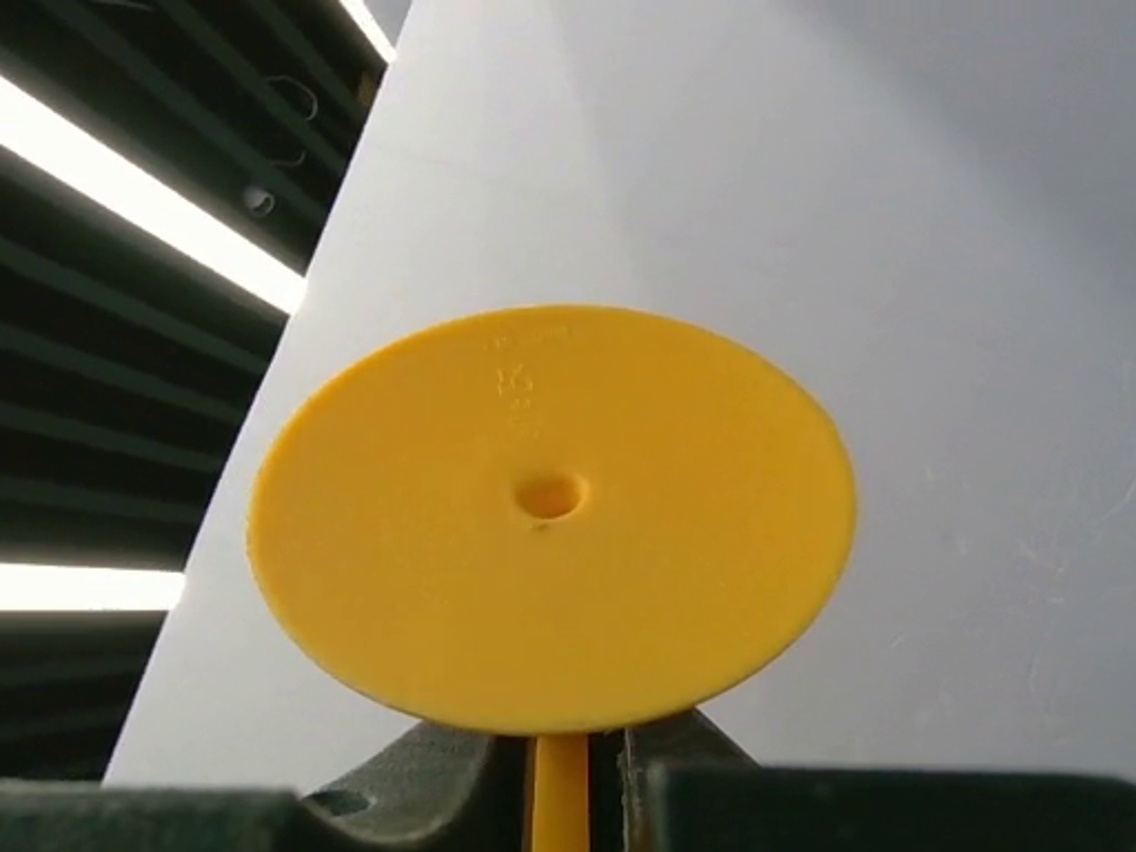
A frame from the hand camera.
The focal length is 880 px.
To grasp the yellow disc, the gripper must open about 0.072 metres.
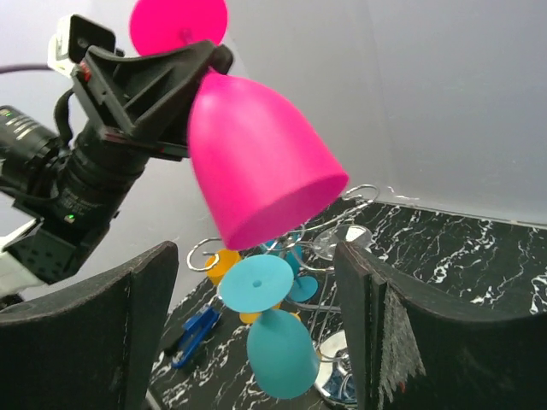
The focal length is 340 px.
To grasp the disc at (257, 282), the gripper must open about 0.074 metres.
